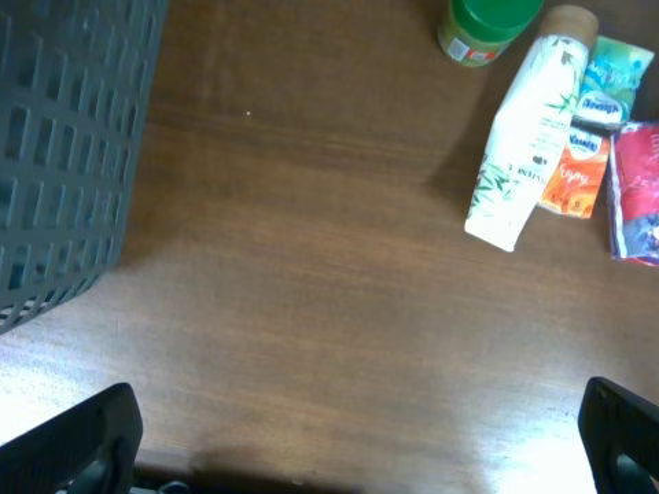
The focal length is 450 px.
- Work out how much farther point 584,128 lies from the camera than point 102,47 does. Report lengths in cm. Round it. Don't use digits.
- Seven centimetres
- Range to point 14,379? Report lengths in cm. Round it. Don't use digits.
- Forty-four centimetres
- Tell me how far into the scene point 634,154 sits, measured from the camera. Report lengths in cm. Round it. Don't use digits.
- Thirty-seven centimetres
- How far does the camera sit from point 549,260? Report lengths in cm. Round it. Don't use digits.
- Forty-one centimetres
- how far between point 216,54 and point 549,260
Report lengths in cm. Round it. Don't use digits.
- Thirty-seven centimetres
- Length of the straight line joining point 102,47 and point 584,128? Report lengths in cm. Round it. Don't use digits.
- Thirty-nine centimetres
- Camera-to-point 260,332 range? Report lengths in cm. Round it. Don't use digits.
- Forty-three centimetres
